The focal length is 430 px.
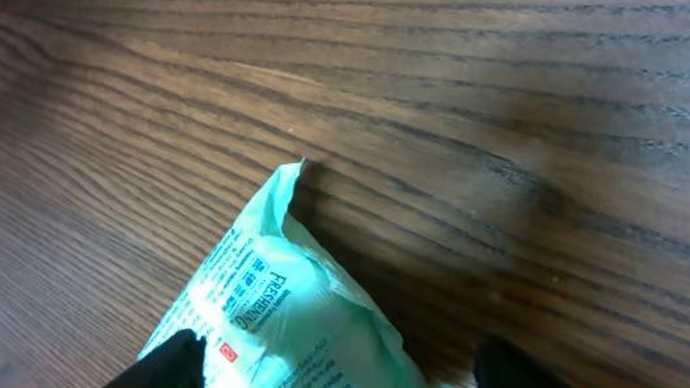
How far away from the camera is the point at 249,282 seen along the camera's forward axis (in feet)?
0.32

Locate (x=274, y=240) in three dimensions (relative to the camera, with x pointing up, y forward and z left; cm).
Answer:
(-1.1, 10.0, 1.7)

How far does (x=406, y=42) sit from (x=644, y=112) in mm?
55

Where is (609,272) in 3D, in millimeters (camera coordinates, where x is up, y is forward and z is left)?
(-17, 91, -57)

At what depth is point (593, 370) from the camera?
0.09 m

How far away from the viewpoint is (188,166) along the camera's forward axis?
0.477ft

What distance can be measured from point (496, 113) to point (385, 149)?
0.095 ft

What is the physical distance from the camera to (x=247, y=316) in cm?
9.7

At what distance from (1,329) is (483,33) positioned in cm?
25.4

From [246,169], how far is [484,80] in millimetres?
75

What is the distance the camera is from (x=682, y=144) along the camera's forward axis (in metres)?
0.08

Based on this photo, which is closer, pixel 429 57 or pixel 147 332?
pixel 429 57

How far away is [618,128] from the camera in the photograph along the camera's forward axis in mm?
88

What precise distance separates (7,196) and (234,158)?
14.0cm

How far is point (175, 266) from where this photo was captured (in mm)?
152

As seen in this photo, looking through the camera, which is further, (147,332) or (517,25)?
(147,332)

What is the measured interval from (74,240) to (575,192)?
0.19 m

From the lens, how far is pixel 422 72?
4.20 inches

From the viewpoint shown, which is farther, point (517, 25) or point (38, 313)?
point (38, 313)

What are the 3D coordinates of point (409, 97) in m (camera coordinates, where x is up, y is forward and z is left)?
(0.024, 0.108, -0.016)

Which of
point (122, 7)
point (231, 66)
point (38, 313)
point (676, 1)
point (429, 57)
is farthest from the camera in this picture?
point (38, 313)

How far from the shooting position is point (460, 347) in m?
0.11

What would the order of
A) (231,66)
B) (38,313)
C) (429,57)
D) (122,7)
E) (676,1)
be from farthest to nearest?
(38,313) > (122,7) > (231,66) > (429,57) > (676,1)
